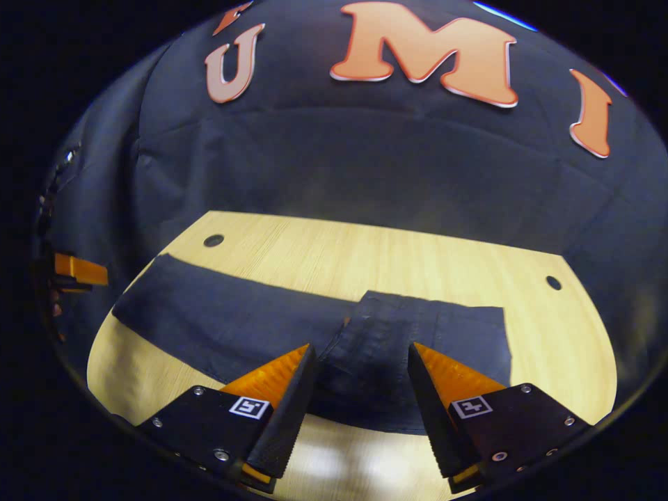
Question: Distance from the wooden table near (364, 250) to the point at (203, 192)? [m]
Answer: 0.547

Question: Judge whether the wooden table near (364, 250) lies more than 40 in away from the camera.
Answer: nope

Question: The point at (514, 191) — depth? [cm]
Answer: 34.7

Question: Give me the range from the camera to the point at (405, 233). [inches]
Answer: 19.9

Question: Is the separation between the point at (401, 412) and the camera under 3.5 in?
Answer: nope

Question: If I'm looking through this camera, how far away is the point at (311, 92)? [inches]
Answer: 13.0

